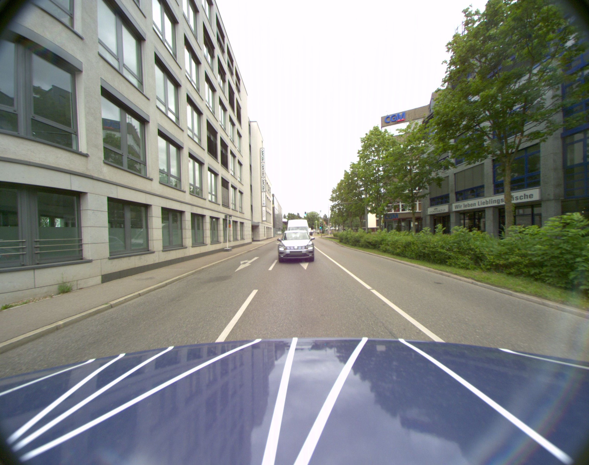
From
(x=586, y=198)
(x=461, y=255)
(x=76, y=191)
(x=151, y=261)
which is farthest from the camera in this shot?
(x=586, y=198)

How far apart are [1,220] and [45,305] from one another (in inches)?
85.0

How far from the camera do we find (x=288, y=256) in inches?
385

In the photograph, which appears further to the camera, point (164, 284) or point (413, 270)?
point (413, 270)

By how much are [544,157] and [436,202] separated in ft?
33.1

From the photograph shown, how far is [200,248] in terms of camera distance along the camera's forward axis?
1321 cm

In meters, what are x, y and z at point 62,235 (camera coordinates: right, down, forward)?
(-6.42, 0.02, 5.69)

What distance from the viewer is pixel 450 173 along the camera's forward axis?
67.0ft

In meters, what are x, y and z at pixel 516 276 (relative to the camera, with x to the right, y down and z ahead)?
(5.86, 1.10, 5.48)

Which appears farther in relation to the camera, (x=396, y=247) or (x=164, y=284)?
(x=396, y=247)

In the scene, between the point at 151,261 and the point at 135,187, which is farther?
the point at 151,261

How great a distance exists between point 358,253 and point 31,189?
51.9ft

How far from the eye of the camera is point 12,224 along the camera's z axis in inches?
191

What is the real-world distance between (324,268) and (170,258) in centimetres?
740

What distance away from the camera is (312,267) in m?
9.43

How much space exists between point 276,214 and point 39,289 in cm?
6180

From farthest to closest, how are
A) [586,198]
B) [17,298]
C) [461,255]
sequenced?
[586,198] > [461,255] > [17,298]

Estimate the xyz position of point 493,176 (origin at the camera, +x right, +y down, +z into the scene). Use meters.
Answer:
(15.33, -4.49, 16.01)

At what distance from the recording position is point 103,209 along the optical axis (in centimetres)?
656

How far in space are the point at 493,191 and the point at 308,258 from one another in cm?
1658

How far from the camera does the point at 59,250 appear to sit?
5.62 metres

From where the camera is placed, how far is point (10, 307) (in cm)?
468

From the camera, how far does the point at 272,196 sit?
54.9 meters
